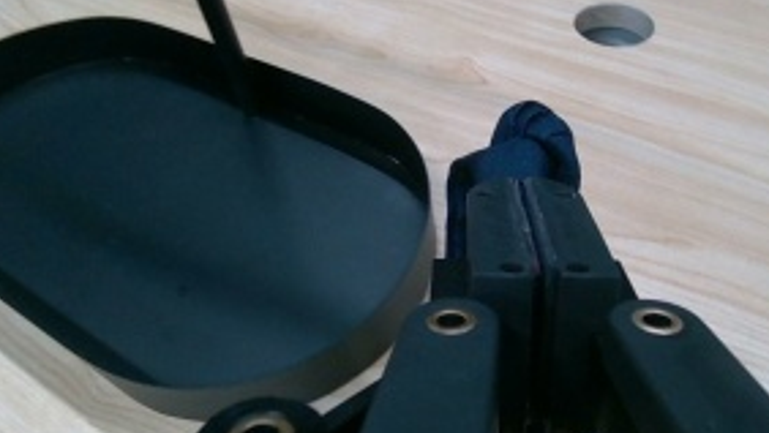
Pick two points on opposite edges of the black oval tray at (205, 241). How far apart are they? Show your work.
Real size ≈ 15.6 cm
Edge pixels: (57, 340), (261, 64)
Apparent size = √((261 − 57)² + (340 − 64)²) = 343 px
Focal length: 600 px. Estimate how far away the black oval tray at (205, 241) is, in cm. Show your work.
Distance = focal length × real size ÷ apparent size = 600 × 15.6 ÷ 343 = 27.3 cm
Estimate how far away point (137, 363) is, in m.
0.23
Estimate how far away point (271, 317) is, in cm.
23.9
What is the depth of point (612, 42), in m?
0.39
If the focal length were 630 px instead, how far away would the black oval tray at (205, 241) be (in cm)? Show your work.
Distance = focal length × real size ÷ apparent size = 630 × 15.6 ÷ 343 = 28.7 cm
